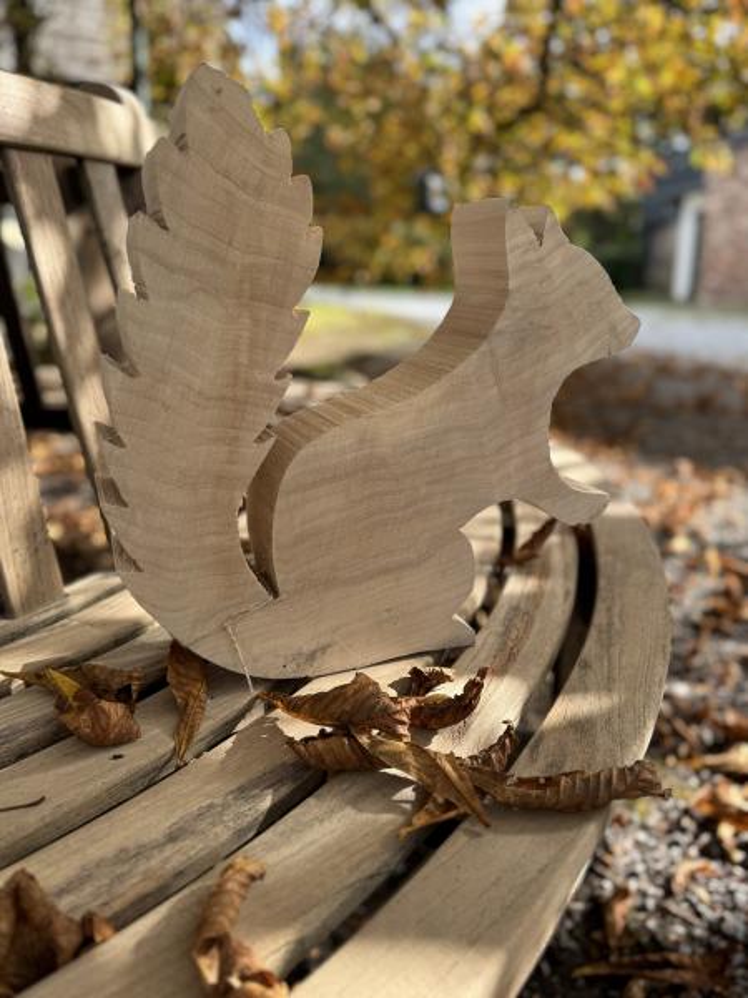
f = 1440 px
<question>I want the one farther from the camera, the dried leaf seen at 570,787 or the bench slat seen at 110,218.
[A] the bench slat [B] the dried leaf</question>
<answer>[A]</answer>
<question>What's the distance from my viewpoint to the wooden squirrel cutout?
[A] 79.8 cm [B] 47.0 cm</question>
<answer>[A]</answer>
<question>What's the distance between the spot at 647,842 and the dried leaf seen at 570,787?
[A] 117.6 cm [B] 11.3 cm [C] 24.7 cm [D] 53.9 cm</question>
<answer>[D]</answer>
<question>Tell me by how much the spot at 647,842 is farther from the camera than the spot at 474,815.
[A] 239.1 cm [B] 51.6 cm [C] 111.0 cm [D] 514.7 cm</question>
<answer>[B]</answer>
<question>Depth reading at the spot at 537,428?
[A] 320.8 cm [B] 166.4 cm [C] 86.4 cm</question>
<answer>[C]</answer>
